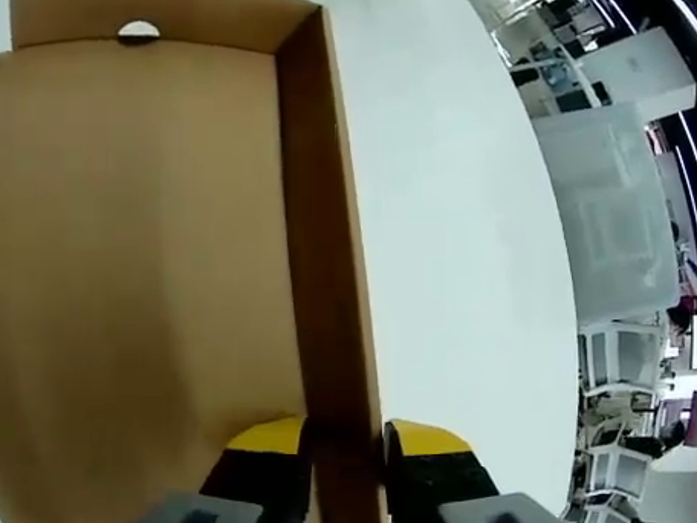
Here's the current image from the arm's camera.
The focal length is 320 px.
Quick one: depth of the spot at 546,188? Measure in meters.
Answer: 0.514
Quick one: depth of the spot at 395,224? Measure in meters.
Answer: 0.276
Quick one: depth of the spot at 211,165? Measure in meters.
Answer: 0.118
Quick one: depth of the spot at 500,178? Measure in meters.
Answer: 0.405
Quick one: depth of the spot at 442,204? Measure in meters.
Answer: 0.318
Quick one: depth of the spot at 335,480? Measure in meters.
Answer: 0.105
